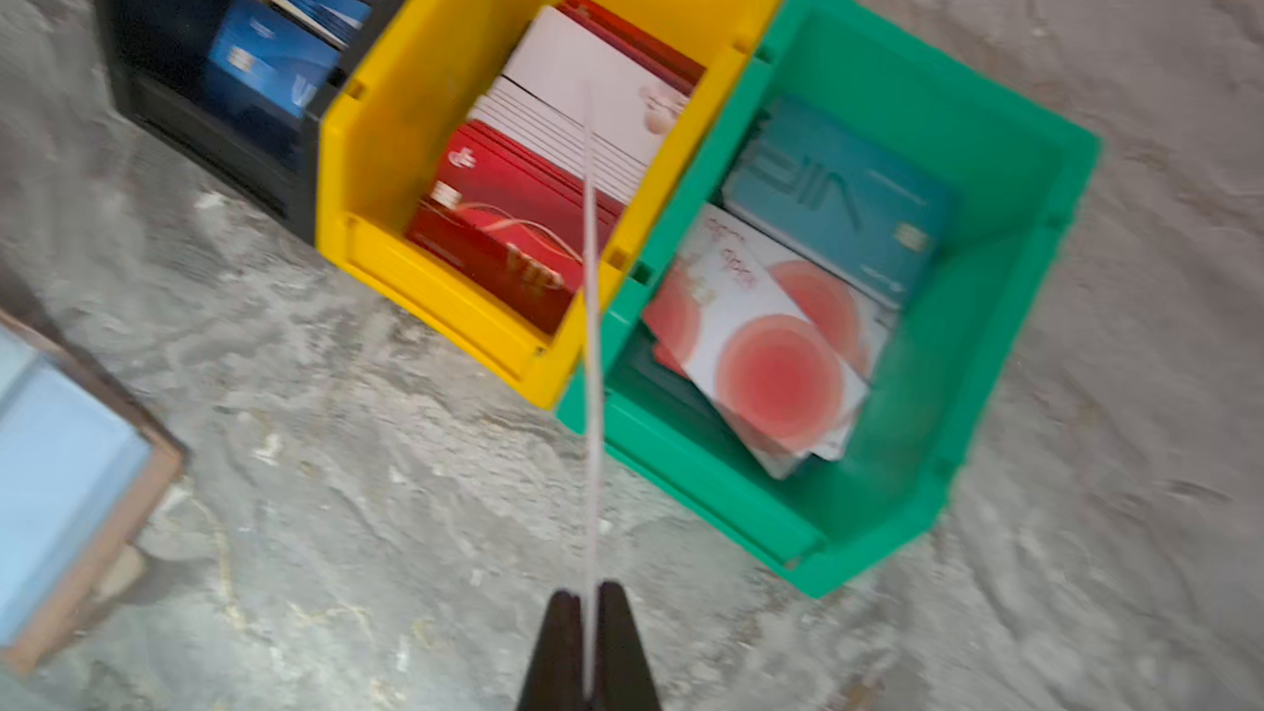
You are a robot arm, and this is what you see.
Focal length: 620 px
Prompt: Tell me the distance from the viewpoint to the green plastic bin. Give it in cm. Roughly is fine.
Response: 23 cm

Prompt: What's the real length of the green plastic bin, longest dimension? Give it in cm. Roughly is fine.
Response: 18 cm

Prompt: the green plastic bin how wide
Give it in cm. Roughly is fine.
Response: 12 cm

